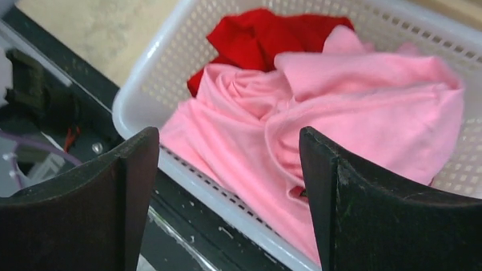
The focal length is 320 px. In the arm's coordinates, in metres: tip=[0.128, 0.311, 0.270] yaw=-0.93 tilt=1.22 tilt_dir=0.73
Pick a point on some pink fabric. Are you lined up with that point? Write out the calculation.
Pink fabric: pixel (390, 107)
Spot straight below the gripper: (268, 166)
Offset right in the picture ~ 0.099 m
Offset up in the picture ~ 0.035 m
Picture right, in the arm's axes = (cos(yaw), sin(yaw)) = (cos(-0.93), sin(-0.93)) = (0.598, -0.802)
Picture up, in the arm's axes = (-sin(yaw), cos(yaw)) = (0.802, 0.598)
Move = offset right * picture right + offset up * picture up = 0.099 * (0.598, -0.802) + 0.035 * (0.802, 0.598) = (0.087, -0.058) m
New position = tip + move = (0.128, 0.311) + (0.087, -0.058) = (0.215, 0.253) m
Distance to move = sqrt(0.087**2 + (-0.058)**2) = 0.105 m
Lined up (within 0.02 m)? 0.105 >= 0.02, so no
